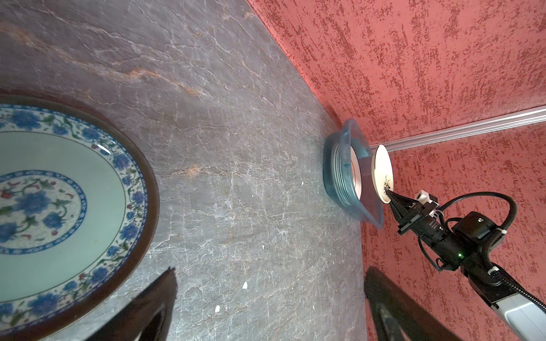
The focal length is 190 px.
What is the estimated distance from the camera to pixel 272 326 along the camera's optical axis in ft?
1.011

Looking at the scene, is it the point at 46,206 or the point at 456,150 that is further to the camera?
the point at 456,150

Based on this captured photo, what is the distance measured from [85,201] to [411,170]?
0.953 meters

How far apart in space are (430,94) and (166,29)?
2.325 ft

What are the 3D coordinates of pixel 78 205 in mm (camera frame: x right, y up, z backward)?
(-158, -28, -157)

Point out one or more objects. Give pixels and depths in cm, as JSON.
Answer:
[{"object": "grey-green plate", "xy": [59, 206], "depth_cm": 14.9}]

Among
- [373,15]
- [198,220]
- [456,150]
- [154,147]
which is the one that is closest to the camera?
[154,147]

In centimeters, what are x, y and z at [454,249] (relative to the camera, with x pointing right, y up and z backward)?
(41.4, -17.0, -43.2)

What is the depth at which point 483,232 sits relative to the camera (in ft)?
1.364

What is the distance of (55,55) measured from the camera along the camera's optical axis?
0.160 m

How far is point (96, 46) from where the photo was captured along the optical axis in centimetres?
18.2

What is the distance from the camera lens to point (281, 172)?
39.0cm

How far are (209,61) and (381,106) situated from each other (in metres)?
0.590

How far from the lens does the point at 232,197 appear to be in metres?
0.283

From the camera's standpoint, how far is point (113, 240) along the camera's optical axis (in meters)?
0.170

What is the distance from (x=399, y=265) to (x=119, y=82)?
2.971 feet

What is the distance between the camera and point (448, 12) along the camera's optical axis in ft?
1.272

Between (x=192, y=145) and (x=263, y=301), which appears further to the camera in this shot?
(x=263, y=301)
